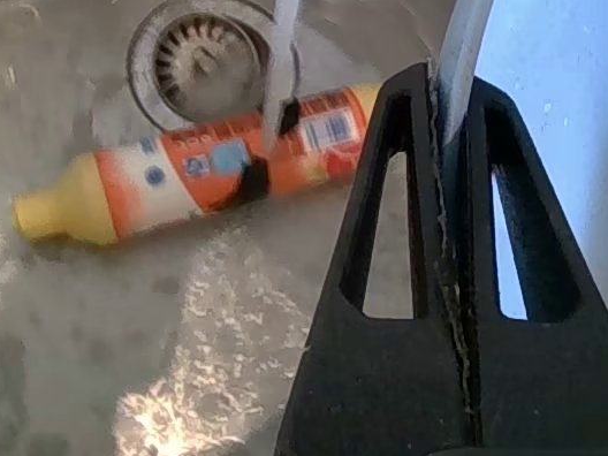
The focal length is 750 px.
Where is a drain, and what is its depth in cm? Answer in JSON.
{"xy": [200, 50], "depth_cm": 52.1}
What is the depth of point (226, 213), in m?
0.486
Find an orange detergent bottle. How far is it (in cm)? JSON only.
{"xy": [134, 188], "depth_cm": 43.2}
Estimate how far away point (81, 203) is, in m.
0.427
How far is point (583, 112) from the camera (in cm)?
17.6
